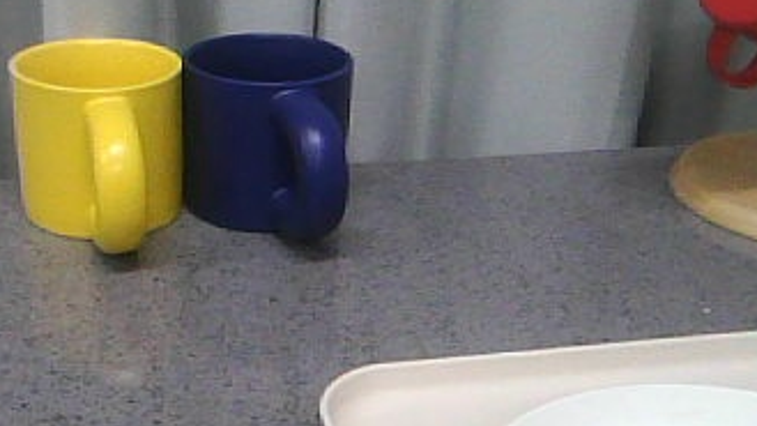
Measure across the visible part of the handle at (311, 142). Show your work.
Real span: about 7.2 cm
Endpoints: (311, 90), (311, 240)
Span in the image = 240 - 90 = 150 px
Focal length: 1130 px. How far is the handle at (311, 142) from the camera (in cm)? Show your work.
Depth = focal length * real span / span in the image = 1130 * 7.2 / 150 = 54.2 cm
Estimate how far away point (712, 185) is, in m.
0.614
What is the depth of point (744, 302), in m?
0.526
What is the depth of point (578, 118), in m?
0.676
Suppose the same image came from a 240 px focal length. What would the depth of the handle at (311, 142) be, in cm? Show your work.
Depth = focal length * real span / span in the image = 240 * 7.2 / 150 = 11.5 cm
